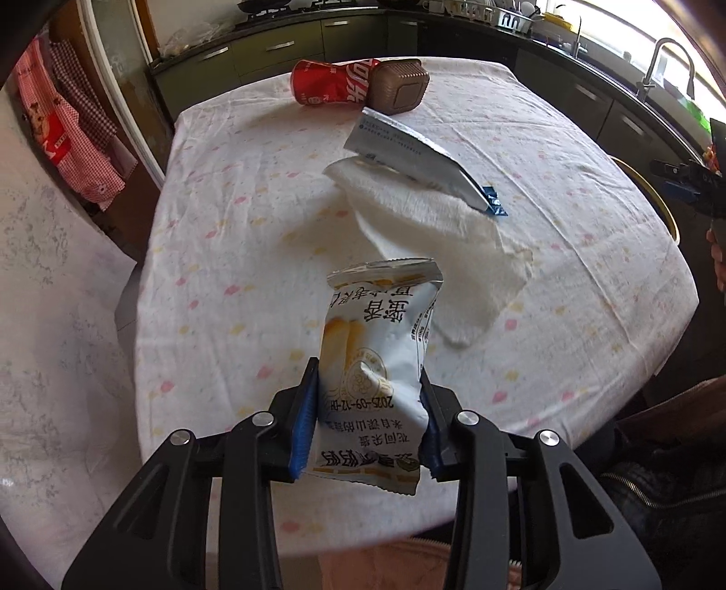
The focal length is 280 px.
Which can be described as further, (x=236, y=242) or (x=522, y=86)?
(x=522, y=86)

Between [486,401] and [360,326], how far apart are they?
0.084 m

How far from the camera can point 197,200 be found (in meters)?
0.210

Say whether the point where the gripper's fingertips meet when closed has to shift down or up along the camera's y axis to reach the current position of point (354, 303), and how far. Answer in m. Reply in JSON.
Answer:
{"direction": "up", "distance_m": 0.033}

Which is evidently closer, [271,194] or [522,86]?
[271,194]

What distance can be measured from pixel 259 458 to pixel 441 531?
0.106 metres

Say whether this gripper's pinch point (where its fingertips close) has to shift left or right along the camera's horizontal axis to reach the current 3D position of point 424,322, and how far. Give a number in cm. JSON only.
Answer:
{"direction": "right", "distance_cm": 2.5}

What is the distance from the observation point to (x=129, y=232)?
841 mm

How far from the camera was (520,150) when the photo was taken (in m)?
0.232

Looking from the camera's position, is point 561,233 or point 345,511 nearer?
point 345,511

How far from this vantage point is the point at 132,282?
101.9cm

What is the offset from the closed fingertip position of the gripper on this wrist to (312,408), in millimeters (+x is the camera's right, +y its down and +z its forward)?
(-16, 3, -40)

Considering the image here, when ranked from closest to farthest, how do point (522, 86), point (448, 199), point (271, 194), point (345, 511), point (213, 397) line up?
point (345, 511) < point (213, 397) < point (448, 199) < point (271, 194) < point (522, 86)

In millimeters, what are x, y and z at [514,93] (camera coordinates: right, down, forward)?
(265, -353, 326)

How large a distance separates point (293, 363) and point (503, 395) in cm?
11.4

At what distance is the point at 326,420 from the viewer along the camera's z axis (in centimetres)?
9.2

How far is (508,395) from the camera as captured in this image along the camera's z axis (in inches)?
5.06

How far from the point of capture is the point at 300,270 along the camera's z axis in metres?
0.169

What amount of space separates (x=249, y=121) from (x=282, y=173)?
148 mm

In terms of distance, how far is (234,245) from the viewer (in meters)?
0.182

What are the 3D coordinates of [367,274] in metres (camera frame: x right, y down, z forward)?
(0.003, -0.010, 0.114)

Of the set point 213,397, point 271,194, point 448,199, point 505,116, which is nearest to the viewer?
point 213,397

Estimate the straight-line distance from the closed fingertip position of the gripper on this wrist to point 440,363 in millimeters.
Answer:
43

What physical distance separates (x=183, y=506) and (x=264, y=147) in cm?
29.0

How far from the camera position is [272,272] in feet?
0.557

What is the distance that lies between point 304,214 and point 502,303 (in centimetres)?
14.6

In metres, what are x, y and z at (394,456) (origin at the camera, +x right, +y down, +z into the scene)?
(0.011, 0.051, 0.080)
